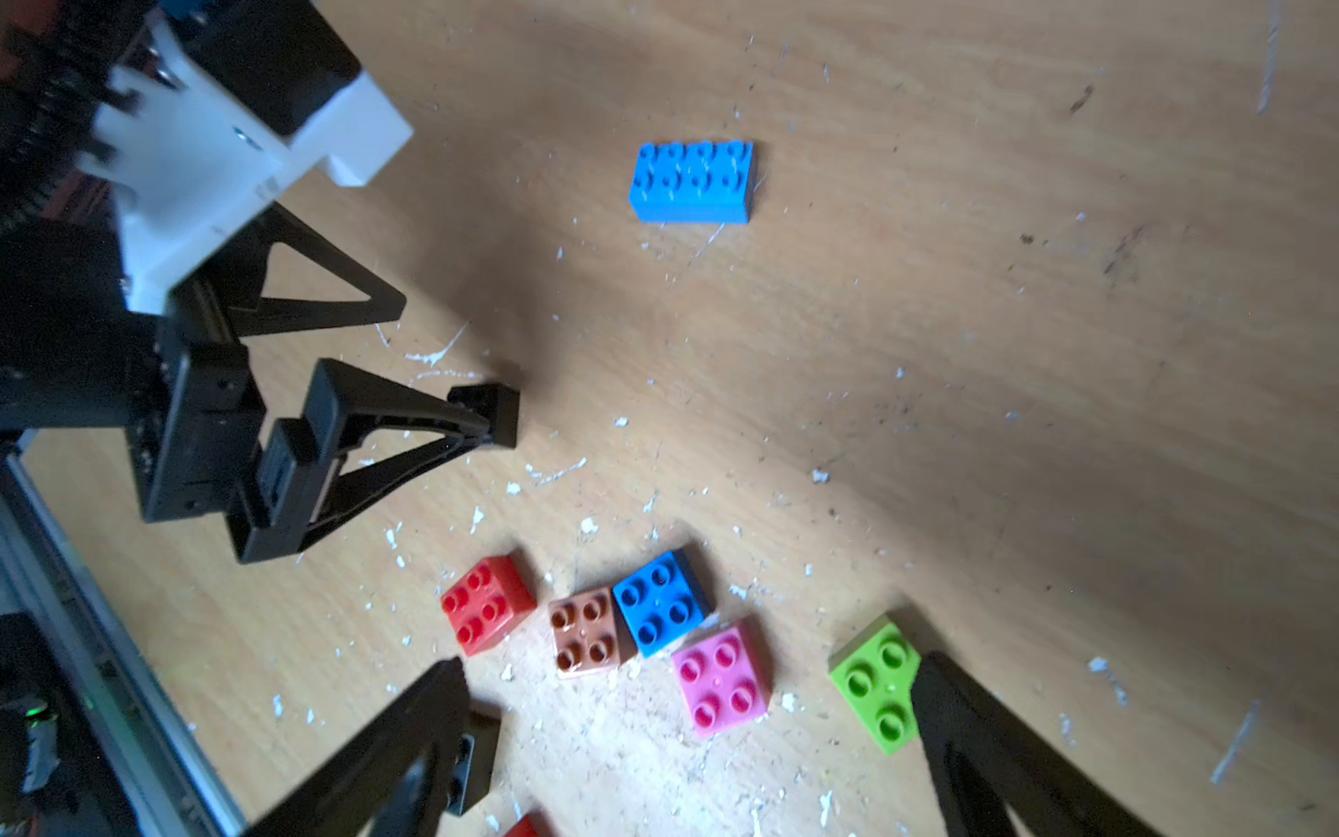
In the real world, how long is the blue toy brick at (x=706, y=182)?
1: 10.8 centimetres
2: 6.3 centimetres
2: 6.3 centimetres

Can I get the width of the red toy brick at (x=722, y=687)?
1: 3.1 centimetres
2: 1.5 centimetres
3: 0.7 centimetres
1: 3.1 centimetres

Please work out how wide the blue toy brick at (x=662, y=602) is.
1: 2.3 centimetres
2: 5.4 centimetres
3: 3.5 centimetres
3: 3.5 centimetres

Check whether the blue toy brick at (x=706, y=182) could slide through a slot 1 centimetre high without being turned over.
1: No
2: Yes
1: No

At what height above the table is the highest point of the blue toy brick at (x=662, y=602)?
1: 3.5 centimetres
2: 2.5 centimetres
2: 2.5 centimetres

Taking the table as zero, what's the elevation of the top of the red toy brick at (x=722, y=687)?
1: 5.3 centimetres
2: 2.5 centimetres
2: 2.5 centimetres

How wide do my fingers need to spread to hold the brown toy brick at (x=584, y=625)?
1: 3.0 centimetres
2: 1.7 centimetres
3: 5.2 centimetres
1: 3.0 centimetres

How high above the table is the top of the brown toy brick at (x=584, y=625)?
2.4 centimetres.

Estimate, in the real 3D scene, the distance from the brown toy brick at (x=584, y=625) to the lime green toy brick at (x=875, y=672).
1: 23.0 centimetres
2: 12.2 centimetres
2: 12.2 centimetres

